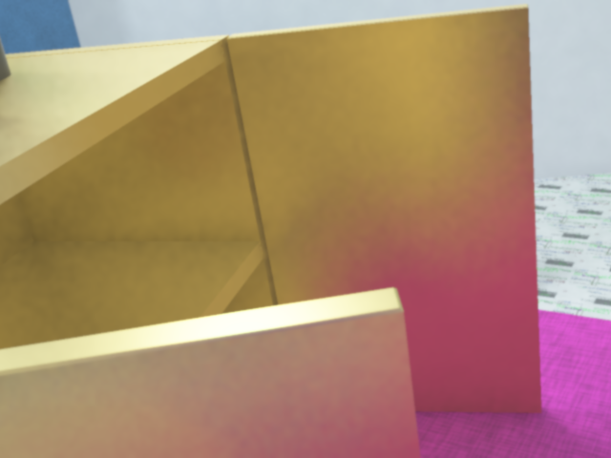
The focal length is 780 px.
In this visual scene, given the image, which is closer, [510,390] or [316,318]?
[316,318]

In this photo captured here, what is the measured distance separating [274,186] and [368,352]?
19.58 inches

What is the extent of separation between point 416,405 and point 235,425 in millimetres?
582

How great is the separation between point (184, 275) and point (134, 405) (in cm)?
46.6

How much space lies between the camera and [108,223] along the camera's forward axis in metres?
0.780

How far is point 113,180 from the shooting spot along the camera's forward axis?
29.74 inches

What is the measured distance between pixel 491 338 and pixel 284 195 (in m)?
0.237

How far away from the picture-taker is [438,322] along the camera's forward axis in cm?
73.9

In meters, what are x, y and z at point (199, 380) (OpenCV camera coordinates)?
(-0.031, 0.044, 0.228)

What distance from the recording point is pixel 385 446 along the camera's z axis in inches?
9.48

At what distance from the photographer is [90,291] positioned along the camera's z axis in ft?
2.274

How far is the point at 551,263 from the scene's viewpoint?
2485mm

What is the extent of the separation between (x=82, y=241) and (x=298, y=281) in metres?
0.226

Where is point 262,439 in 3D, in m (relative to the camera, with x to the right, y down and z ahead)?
(-0.013, 0.064, 0.238)

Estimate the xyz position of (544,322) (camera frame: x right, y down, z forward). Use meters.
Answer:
(0.280, 0.109, 0.906)

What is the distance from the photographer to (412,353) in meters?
0.761

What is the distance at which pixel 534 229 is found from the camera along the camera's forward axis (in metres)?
0.677

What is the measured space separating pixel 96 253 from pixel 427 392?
13.91 inches

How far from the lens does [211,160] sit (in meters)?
0.712
